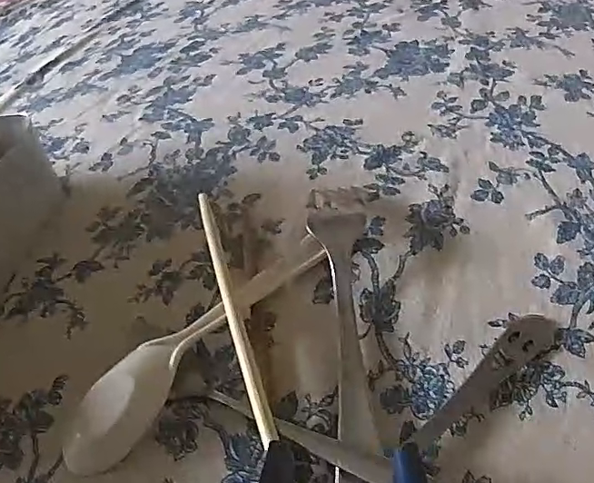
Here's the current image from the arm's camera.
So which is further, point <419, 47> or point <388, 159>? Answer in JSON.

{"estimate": "point <419, 47>"}

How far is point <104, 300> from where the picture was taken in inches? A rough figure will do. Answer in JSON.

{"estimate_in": 10}

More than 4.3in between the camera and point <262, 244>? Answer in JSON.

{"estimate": true}

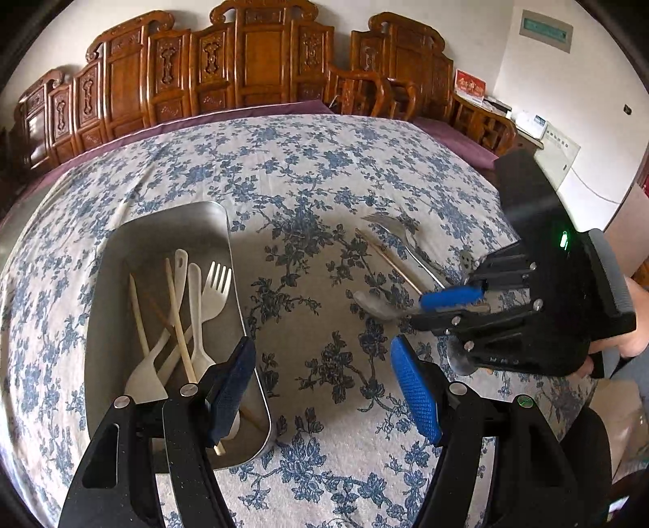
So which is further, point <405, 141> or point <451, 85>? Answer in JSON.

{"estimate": "point <451, 85>"}

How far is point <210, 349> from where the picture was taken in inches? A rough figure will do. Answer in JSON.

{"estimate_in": 7}

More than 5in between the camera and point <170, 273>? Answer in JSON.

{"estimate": true}

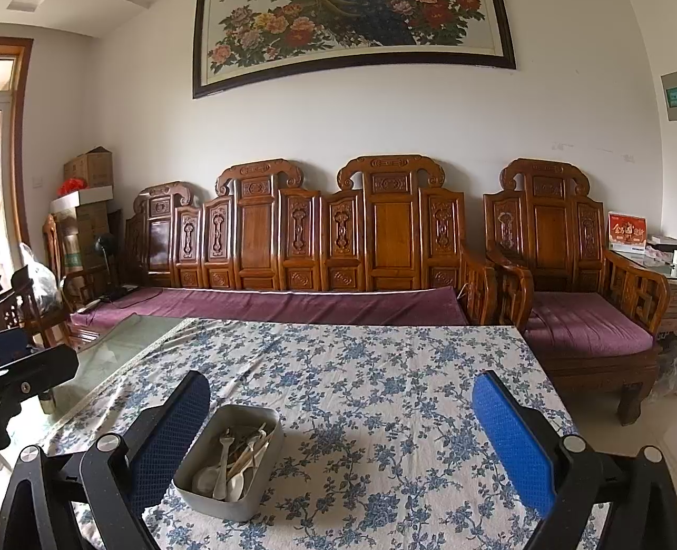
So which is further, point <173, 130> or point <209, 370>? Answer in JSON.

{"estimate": "point <173, 130>"}

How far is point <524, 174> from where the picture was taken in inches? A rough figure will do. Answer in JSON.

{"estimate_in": 53}

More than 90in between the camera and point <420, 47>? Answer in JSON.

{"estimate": false}

